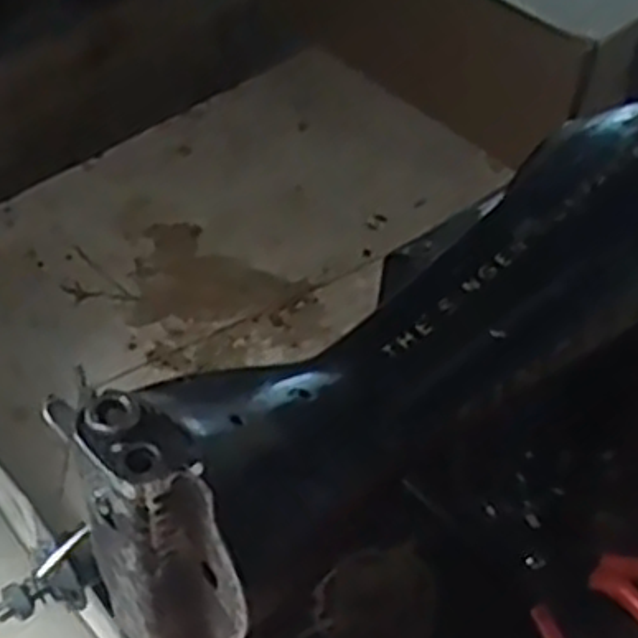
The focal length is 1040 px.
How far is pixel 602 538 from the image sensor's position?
45.3 cm

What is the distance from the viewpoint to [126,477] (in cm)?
25.5

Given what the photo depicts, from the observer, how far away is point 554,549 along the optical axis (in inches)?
17.69

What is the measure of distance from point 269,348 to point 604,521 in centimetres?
19.1

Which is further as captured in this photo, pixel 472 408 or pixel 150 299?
pixel 150 299

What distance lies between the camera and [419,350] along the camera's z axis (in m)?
0.320

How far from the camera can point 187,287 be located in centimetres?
57.2

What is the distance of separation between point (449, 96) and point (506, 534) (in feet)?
1.025

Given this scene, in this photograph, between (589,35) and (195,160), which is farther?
(195,160)

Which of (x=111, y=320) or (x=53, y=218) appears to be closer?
(x=111, y=320)

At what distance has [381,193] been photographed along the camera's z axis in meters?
0.631

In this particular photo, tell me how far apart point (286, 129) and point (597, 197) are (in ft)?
1.151

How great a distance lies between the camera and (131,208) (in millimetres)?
621

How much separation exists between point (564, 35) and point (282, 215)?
0.184 meters

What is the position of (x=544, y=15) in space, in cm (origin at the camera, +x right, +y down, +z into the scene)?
(12.4, -16.6, 58.8)

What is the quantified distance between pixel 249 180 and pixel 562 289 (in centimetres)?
33.4

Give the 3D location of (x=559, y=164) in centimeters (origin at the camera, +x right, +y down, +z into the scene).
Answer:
(8.3, -5.3, 36.4)

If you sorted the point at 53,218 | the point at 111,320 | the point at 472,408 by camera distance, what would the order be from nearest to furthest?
the point at 472,408 → the point at 111,320 → the point at 53,218

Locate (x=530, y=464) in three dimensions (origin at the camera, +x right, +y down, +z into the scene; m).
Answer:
(0.092, 0.064, 0.453)

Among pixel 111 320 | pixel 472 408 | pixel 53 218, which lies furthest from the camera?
pixel 53 218

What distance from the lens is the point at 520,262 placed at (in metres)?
0.335

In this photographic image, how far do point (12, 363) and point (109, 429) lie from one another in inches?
11.50

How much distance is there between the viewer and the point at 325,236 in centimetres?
60.7
